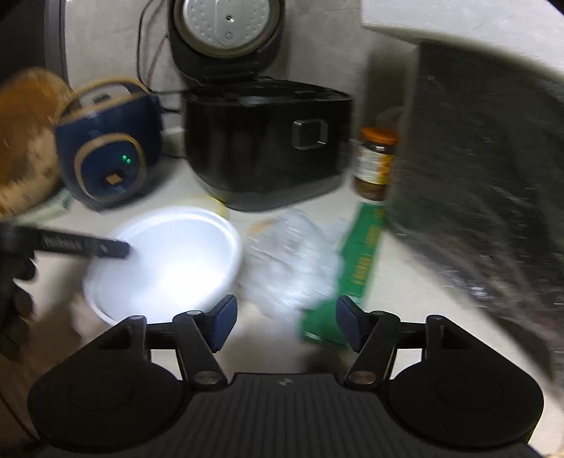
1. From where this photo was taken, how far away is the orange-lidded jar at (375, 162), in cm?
39.3 cm.
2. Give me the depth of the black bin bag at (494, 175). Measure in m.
0.184 m.
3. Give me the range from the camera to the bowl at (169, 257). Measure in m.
0.254 m.
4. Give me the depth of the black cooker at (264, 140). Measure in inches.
12.4 in.
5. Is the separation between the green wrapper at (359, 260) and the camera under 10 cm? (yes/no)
No.
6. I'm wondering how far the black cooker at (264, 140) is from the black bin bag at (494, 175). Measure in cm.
26.6 cm.
